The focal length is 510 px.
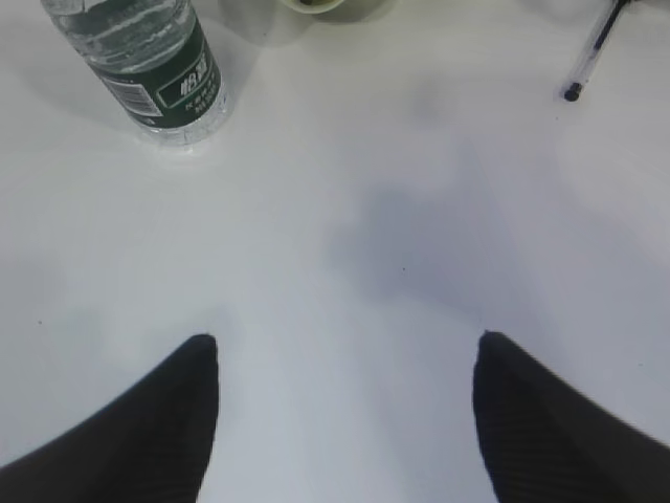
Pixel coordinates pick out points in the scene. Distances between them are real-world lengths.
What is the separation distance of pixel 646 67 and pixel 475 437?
0.25m

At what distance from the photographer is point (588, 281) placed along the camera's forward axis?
0.29 meters

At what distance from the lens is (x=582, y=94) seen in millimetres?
325

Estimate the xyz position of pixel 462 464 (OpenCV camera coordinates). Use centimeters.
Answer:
(6.4, 11.7, 26.4)

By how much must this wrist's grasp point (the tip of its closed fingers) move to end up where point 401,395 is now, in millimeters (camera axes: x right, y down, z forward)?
(32, 54, 153)

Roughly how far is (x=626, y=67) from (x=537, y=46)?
57 millimetres

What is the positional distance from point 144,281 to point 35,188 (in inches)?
3.62

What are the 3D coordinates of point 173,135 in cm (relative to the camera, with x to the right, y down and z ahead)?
(-9.5, -5.8, 30.1)

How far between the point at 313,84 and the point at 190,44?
0.324 feet

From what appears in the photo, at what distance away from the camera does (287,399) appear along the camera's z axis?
0.899 feet

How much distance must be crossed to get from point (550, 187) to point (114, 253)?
258 mm

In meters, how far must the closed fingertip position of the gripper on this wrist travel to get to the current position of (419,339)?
0.17

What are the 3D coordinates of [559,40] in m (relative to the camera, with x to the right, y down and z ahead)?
(0.145, -0.126, 0.338)

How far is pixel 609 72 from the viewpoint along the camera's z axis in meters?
0.33

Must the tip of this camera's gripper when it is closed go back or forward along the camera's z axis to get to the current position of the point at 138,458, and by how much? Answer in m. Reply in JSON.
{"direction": "back", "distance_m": 0.043}

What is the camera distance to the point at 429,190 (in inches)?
12.10

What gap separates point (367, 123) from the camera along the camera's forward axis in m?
0.32

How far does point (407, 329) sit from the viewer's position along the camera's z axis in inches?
11.15

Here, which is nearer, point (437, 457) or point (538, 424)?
point (538, 424)

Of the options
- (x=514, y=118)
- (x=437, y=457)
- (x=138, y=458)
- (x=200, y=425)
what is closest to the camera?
(x=138, y=458)

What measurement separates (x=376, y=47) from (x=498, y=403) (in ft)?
0.93

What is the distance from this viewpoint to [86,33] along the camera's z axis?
0.22 meters

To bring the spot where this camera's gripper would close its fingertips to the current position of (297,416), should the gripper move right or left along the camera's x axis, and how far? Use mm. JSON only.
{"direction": "left", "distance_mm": 22}

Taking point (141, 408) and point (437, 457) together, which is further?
point (437, 457)

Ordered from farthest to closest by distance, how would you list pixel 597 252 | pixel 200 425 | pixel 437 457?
pixel 597 252
pixel 437 457
pixel 200 425

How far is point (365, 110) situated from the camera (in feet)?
1.06

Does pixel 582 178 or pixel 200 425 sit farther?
pixel 582 178
